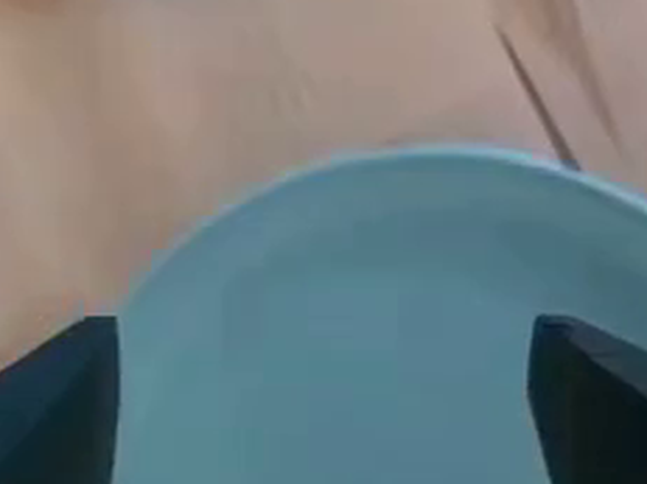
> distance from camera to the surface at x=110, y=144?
The surface at x=110, y=144 sits about 25.2 cm away.
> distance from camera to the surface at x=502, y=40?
The surface at x=502, y=40 sits about 23.2 cm away.
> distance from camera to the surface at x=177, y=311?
The surface at x=177, y=311 sits about 23.0 cm away.
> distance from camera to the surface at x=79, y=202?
The surface at x=79, y=202 sits about 25.2 cm away.
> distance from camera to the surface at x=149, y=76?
The surface at x=149, y=76 sits about 25.1 cm away.
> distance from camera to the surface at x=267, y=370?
The surface at x=267, y=370 sits about 23.1 cm away.
